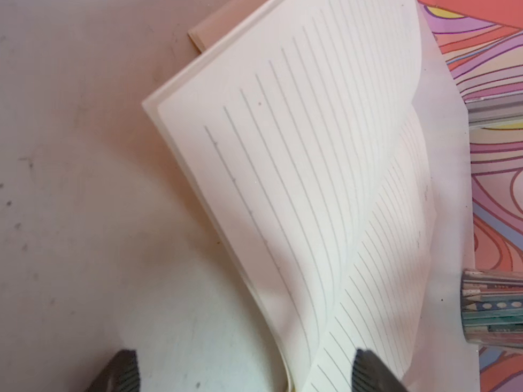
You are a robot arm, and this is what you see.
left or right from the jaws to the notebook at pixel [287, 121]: right
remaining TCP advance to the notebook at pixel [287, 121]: 46 millimetres
